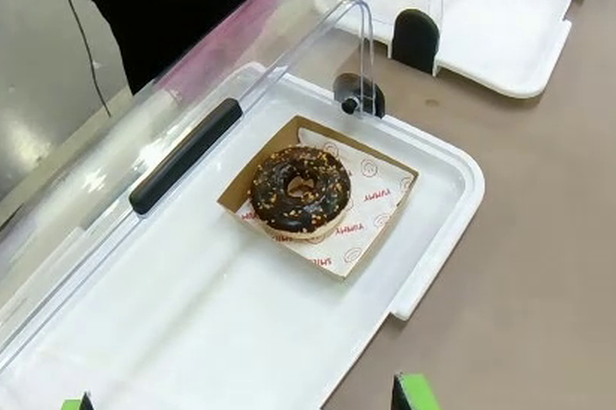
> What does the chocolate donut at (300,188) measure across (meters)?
about 0.089 m
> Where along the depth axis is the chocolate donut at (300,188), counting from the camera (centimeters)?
about 49.5 cm
